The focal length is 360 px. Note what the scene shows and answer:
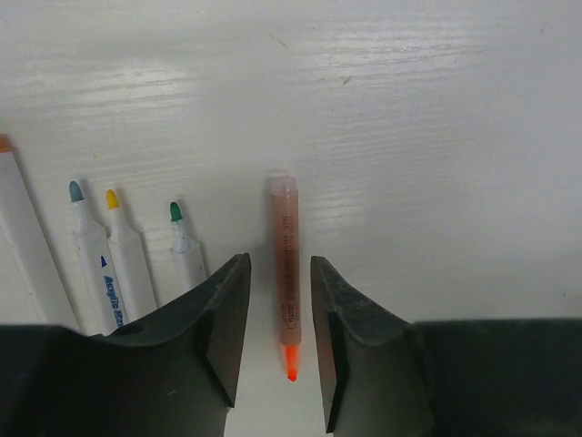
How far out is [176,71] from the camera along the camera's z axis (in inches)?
5.25

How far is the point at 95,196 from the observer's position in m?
0.144

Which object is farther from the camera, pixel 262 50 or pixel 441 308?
pixel 441 308

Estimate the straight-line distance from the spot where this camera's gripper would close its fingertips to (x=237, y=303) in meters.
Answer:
0.024

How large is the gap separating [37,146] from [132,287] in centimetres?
6.6

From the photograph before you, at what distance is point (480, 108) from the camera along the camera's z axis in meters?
0.154

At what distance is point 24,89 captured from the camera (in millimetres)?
128

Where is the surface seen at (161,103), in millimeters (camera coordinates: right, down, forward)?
(-51, -46, 136)

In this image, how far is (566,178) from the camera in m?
0.171

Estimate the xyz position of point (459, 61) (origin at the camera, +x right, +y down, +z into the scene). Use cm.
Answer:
(6.9, -6.7, 14.6)

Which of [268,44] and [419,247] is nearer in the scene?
[268,44]

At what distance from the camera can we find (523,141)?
6.37 inches

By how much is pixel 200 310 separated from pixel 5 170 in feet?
0.329

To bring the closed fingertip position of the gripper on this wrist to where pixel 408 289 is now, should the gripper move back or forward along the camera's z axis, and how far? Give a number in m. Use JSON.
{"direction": "forward", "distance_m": 0.030}

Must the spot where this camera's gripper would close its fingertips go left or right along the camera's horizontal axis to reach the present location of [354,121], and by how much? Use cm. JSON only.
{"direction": "right", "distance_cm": 3.1}

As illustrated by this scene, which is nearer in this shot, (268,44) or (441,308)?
(268,44)

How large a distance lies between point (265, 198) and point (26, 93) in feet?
0.315

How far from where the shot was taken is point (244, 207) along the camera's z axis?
0.505 ft

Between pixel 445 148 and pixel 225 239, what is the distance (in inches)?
4.17

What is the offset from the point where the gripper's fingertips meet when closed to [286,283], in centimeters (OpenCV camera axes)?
(0.3, 1.2, 1.7)

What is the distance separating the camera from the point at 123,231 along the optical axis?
0.482ft

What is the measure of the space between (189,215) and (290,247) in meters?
0.046

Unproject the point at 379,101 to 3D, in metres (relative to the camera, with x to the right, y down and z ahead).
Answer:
(0.036, -0.051, 0.147)

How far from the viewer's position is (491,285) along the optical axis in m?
0.186

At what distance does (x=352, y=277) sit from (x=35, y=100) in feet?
0.429
